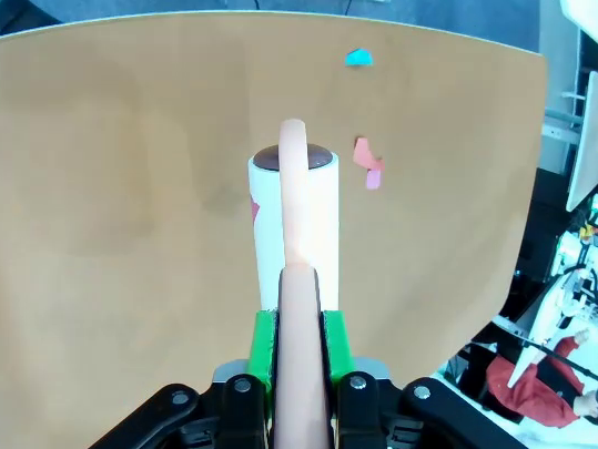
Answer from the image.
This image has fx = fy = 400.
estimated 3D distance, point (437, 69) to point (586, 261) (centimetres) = 158
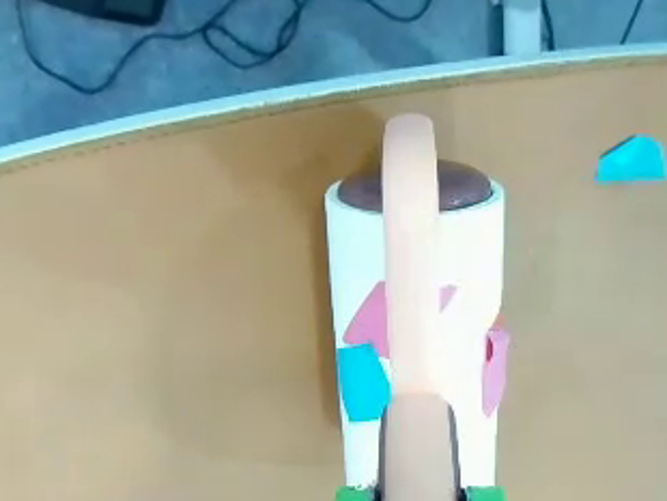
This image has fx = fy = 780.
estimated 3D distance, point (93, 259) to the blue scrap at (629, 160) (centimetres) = 18
